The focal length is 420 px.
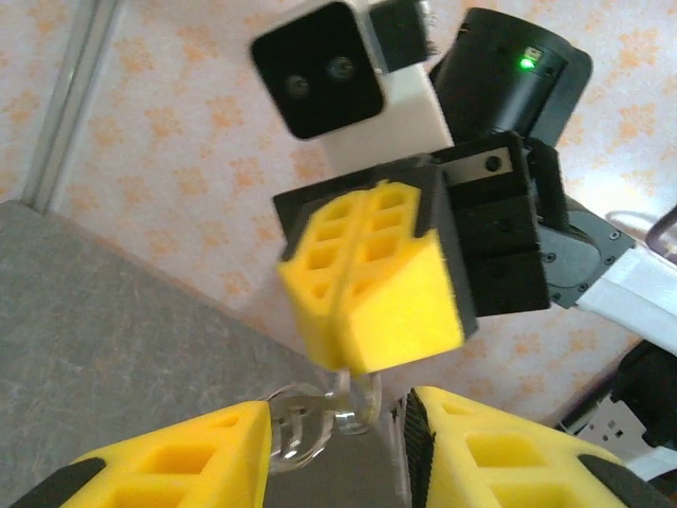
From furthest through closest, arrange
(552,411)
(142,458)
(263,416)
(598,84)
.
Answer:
1. (552,411)
2. (598,84)
3. (263,416)
4. (142,458)

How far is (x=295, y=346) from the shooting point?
2.546 feet

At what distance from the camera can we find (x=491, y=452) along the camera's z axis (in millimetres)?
72

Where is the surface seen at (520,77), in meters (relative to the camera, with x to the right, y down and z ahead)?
(0.091, -0.086, 0.200)

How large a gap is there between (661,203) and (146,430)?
0.781m

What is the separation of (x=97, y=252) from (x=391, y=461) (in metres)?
0.565

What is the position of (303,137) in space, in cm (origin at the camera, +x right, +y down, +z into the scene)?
(-1.2, -4.6, 16.4)

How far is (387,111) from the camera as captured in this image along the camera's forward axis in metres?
0.159

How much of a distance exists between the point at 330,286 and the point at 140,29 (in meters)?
0.617

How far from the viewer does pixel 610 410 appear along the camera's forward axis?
0.403m

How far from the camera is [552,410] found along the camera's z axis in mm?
799

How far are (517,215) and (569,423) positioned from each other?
811 millimetres

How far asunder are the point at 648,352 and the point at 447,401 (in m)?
0.405

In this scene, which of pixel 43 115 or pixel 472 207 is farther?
pixel 43 115

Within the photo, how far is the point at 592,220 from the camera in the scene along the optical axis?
0.236 metres

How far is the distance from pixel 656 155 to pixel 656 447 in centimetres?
43.6

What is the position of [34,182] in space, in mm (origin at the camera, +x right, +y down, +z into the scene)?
(-465, -113, 641)

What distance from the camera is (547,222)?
0.232 meters

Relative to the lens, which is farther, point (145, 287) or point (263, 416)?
point (145, 287)

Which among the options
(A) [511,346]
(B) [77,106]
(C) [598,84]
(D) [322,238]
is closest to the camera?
(D) [322,238]

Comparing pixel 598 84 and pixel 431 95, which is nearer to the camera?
pixel 431 95

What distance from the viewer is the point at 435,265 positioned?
10.7 centimetres

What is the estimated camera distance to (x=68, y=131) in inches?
24.18
